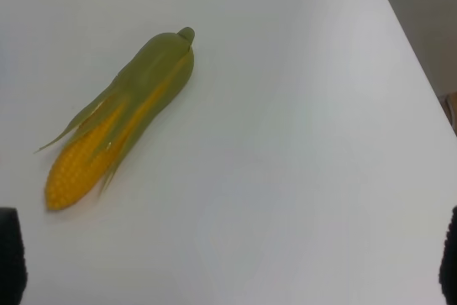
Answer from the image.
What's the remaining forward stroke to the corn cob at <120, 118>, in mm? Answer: 277 mm
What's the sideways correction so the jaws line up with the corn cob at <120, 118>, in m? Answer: 0.078 m to the left
